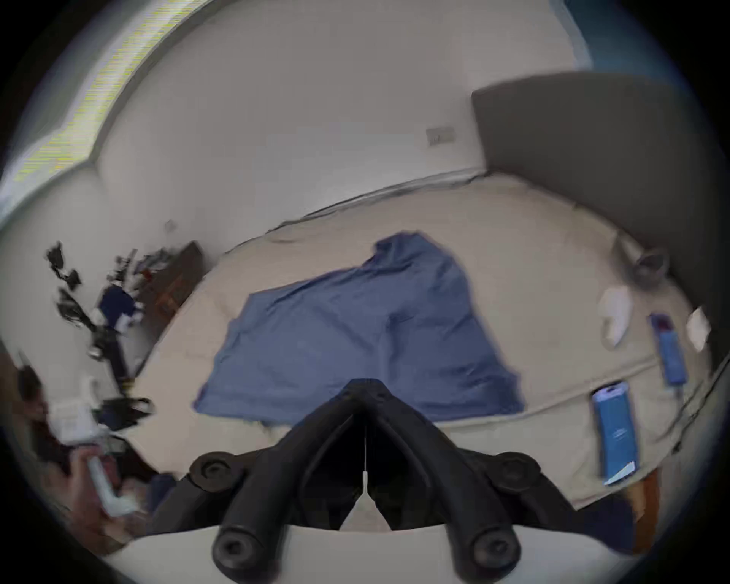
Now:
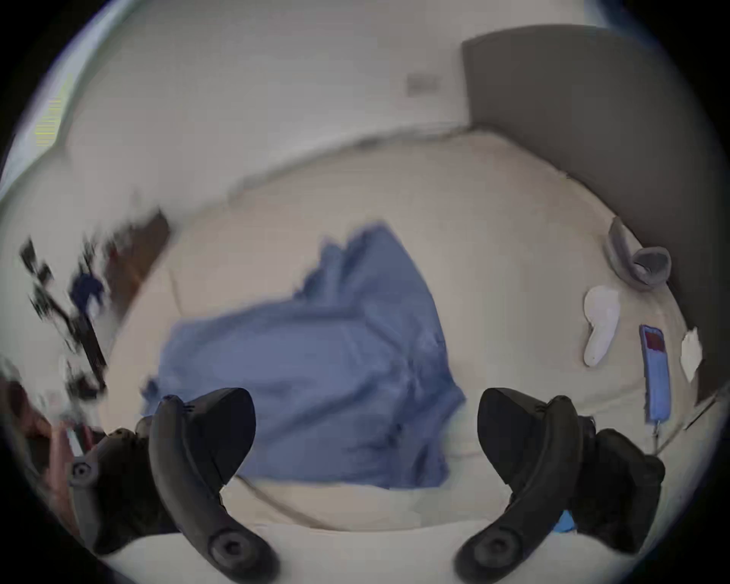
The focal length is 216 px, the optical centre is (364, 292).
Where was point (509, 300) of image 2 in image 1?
[547, 306]
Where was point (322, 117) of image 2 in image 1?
[355, 165]
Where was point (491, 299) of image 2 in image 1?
[534, 307]
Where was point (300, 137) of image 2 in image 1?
[336, 183]
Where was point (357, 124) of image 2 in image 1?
[387, 172]
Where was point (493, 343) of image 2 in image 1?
[543, 337]
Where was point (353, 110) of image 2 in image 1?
[383, 158]
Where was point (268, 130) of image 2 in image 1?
[305, 175]
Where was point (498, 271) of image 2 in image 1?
[536, 287]
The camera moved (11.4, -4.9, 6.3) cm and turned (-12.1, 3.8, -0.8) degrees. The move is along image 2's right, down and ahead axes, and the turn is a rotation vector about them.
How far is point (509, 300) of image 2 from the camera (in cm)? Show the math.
In image 1: (547, 306)
Lens distortion: too large to triangulate
Estimated depth ≈ 27.2 cm
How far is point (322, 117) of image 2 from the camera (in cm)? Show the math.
In image 1: (355, 165)
Lens distortion: too large to triangulate
Estimated depth ≈ 88.5 cm
